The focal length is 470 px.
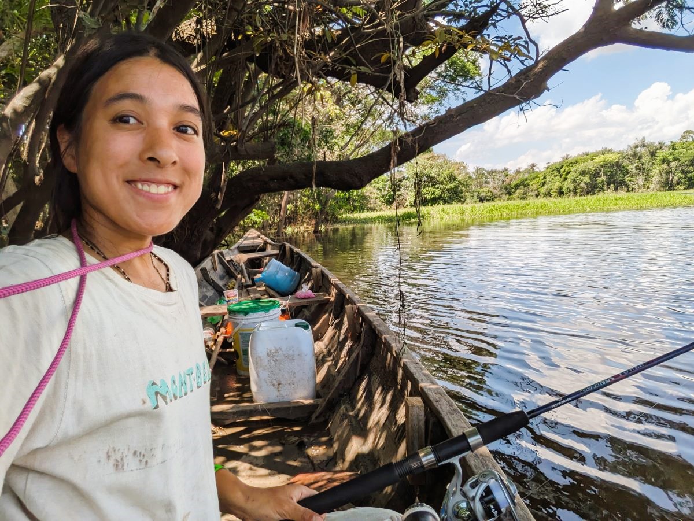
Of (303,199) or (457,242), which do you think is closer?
(457,242)

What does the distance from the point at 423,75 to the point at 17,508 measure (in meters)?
4.25

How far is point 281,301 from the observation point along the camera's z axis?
571cm

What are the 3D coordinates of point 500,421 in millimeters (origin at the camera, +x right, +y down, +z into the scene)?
(646, 677, 1972)

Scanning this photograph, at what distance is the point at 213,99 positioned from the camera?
196 inches

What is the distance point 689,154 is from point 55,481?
229 feet

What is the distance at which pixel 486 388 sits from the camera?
18.6 feet

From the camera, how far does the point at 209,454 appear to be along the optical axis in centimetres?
117

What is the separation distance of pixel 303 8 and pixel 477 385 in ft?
15.5

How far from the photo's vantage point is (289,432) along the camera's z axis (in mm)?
3895

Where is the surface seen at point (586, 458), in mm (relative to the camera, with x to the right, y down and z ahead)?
(2151, 1780, 4203)

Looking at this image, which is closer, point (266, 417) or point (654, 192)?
point (266, 417)

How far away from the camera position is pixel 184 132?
112 centimetres

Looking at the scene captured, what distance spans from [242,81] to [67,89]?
3548mm

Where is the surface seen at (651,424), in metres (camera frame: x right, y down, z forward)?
(3.02, 1.62, 4.65)

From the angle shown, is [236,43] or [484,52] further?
[236,43]

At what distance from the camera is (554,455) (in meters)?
4.28

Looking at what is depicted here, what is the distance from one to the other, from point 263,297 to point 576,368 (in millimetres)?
5090

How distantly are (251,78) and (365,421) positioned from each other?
3.79 meters

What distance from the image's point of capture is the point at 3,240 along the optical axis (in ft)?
9.40

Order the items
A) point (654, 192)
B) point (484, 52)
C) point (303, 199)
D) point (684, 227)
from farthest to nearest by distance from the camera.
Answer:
1. point (654, 192)
2. point (303, 199)
3. point (684, 227)
4. point (484, 52)

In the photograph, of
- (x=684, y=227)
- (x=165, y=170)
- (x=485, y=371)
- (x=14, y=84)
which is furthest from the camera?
(x=684, y=227)

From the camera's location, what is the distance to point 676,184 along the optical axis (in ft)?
179
